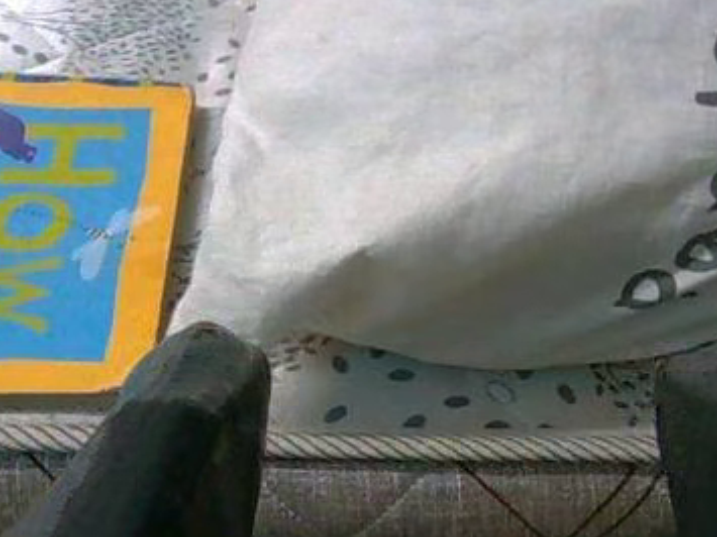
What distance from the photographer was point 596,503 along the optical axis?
0.28 metres

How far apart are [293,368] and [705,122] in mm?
161

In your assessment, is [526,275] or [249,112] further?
[249,112]

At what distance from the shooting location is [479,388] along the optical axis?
29.8 centimetres

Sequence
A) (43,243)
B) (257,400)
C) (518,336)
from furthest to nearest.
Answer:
(43,243)
(518,336)
(257,400)

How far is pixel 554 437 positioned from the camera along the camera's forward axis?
0.920 feet

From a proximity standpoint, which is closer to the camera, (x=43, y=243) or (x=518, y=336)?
(x=518, y=336)

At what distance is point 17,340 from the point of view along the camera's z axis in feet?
0.97

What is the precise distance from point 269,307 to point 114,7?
10.83 inches

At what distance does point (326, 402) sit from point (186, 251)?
3.54 inches

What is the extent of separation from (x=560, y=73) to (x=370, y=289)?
0.08 meters

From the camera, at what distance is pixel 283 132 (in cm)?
25.5

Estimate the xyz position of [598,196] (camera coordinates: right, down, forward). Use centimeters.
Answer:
(6.6, -1.9, 22.4)

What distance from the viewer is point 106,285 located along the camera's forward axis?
0.31 meters

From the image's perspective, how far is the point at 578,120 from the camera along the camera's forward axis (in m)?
0.23

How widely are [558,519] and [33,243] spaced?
22.4 centimetres

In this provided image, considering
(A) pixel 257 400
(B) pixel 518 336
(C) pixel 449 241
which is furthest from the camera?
(B) pixel 518 336

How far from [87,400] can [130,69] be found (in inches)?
7.64

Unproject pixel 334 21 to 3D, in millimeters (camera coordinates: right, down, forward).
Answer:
(-7, -76, 263)

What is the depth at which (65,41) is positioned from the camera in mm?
426

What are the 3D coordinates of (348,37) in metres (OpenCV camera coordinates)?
(-0.003, -0.070, 0.258)

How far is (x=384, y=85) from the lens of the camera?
0.24 meters

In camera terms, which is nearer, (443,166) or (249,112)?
(443,166)
